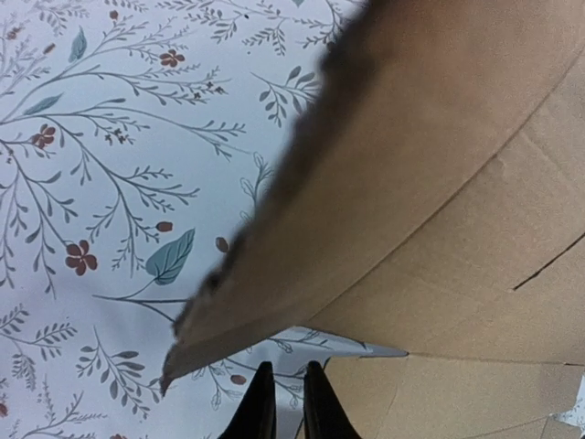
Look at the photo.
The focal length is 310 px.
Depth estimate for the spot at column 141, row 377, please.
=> The spot at column 141, row 377 sits about 133 mm away.
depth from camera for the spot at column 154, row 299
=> The camera is 142 mm from the spot at column 154, row 299.
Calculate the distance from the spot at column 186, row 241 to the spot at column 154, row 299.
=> Approximately 34 mm.
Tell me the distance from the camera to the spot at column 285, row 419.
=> 147 mm, roughly.
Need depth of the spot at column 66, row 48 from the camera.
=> It's roughly 149 mm from the lens.
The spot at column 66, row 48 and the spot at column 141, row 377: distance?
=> Somewhere around 207 mm.
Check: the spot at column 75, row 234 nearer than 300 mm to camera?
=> Yes.
